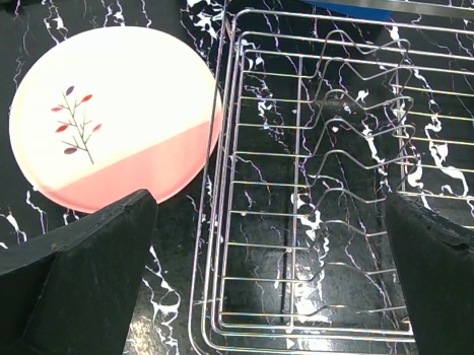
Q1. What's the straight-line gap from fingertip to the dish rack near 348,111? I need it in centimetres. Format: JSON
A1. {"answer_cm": 31.5}

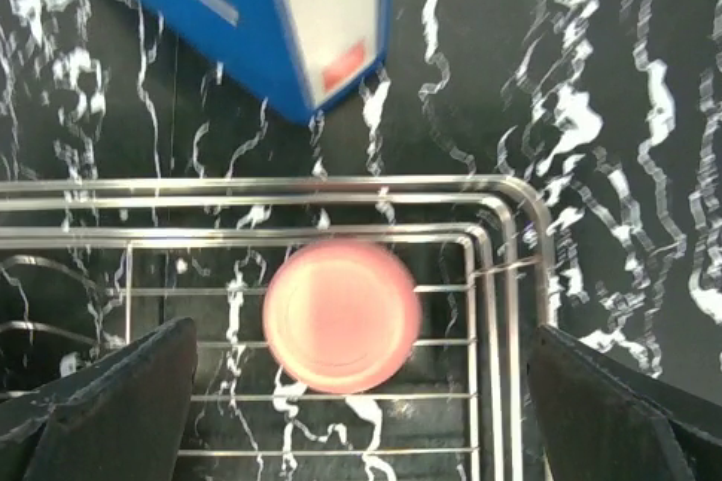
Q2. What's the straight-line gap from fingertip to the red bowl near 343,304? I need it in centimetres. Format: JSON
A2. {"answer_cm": 6.8}

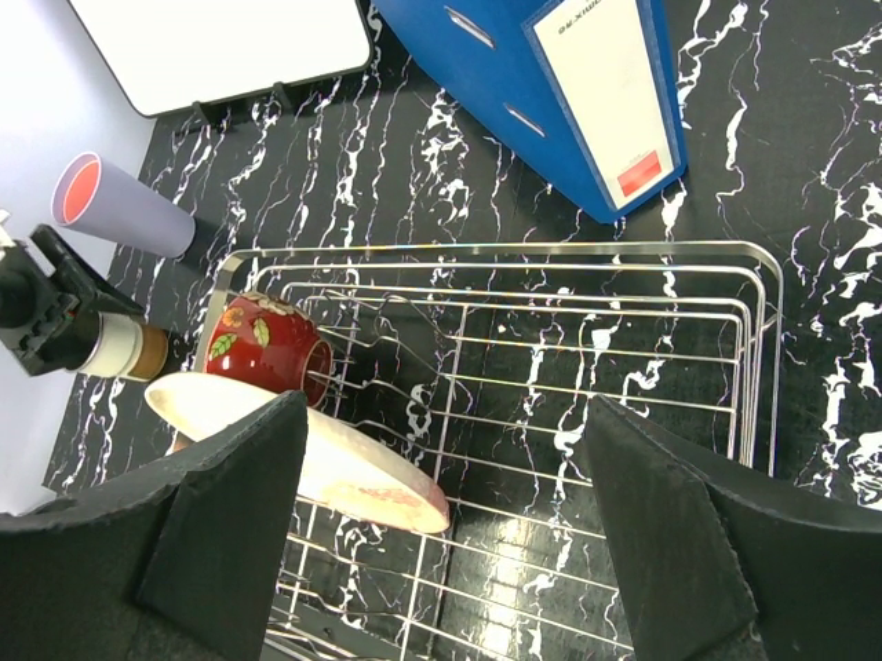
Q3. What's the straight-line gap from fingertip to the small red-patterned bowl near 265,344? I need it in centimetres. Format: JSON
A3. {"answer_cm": 27.3}

